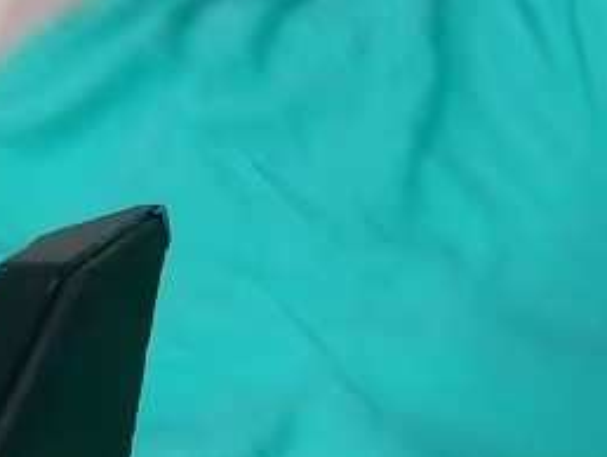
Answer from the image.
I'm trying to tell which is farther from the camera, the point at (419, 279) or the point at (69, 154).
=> The point at (69, 154)
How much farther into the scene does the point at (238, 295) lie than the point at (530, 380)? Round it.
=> 2 inches
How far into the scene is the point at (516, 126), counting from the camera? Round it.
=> 13 inches
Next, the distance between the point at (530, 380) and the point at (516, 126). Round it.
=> 4 inches
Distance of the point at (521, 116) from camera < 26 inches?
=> Yes
